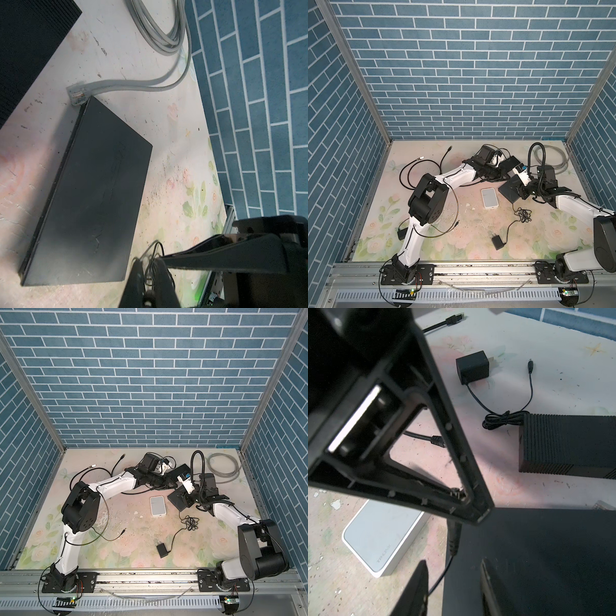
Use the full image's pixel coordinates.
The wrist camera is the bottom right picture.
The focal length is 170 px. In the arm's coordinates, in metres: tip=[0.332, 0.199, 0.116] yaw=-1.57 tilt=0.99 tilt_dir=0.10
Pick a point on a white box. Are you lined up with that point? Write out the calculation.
White box: pixel (384, 542)
Going straight down, the gripper lands at: (463, 570)
Offset right in the image: about -0.084 m
Offset up in the image: about 0.025 m
Image right, in the arm's axes = (cos(yaw), sin(yaw)) = (cos(-1.57), sin(-1.57)) = (0.001, -1.000)
Image up, in the arm's axes = (-sin(yaw), cos(yaw)) = (1.000, 0.001)
Move = offset right * image right + offset up * image up = -0.084 * (0.001, -1.000) + 0.025 * (1.000, 0.001) = (0.025, 0.084) m
Target = tip + move = (0.332, 0.199) + (0.025, 0.084) = (0.357, 0.283) m
Distance to move = sqrt(0.025^2 + 0.084^2) = 0.088 m
Lined up (within 0.02 m)? 0.088 >= 0.02, so no
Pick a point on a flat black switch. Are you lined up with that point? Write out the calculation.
Flat black switch: pixel (547, 561)
Going straight down, the gripper lands at: (463, 570)
Offset right in the image: about 0.077 m
Offset up in the image: about 0.005 m
Image right, in the arm's axes = (cos(yaw), sin(yaw)) = (cos(-1.57), sin(-1.57)) = (0.001, -1.000)
Image up, in the arm's axes = (-sin(yaw), cos(yaw)) = (1.000, 0.001)
Move = offset right * image right + offset up * image up = 0.077 * (0.001, -1.000) + 0.005 * (1.000, 0.001) = (0.005, -0.077) m
Target = tip + move = (0.332, 0.199) + (0.005, -0.077) = (0.337, 0.122) m
Distance to move = sqrt(0.005^2 + (-0.077)^2) = 0.077 m
Lined up (within 0.02 m)? 0.077 >= 0.02, so no
